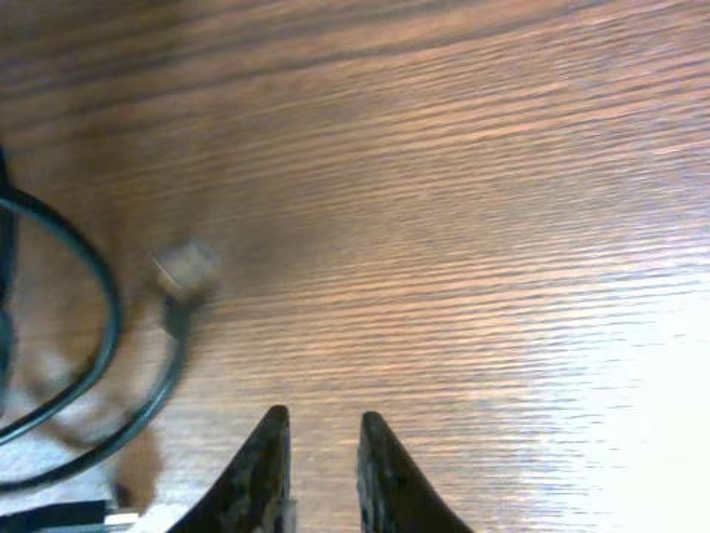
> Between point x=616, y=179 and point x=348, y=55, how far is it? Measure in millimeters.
83
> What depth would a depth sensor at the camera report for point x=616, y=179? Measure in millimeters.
135
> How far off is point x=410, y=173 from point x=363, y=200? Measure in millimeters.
16
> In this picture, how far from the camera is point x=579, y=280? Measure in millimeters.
140
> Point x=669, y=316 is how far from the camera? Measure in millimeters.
137
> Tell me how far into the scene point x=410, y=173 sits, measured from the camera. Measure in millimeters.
144
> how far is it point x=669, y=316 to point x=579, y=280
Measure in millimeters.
25
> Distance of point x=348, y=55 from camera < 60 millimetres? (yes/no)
No.
